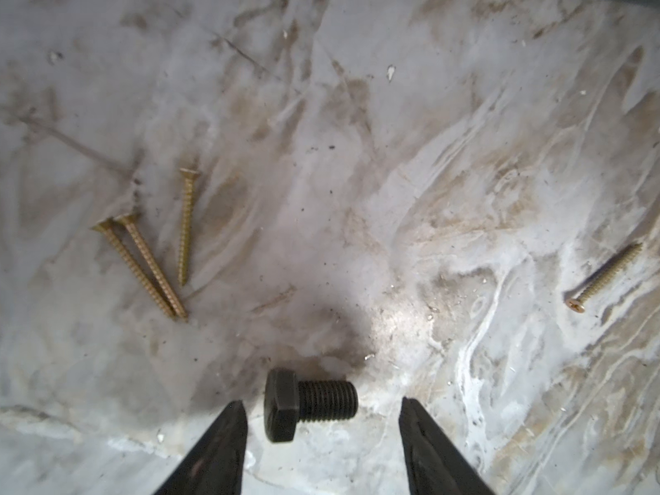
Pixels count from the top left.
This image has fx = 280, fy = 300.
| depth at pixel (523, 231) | 116mm. |
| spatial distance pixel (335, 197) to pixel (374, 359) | 65mm. |
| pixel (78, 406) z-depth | 101mm. |
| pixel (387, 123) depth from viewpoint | 101mm. |
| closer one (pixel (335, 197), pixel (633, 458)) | Pixel (335, 197). |
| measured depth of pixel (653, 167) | 120mm. |
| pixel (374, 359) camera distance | 116mm. |
